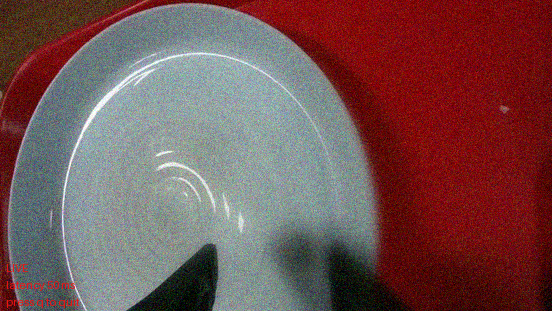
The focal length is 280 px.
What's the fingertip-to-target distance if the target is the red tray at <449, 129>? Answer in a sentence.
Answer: The gap between the jaw tips and the red tray at <449, 129> is about 8.1 cm.
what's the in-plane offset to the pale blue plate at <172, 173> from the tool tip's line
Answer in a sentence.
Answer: The horizontal and vertical correction to target the pale blue plate at <172, 173> is 4.8 cm to the left and 0.8 cm up.
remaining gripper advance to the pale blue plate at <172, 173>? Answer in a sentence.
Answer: Along the gripper's pointing direction, the pale blue plate at <172, 173> lies ahead of the fingertips by 4.5 cm.
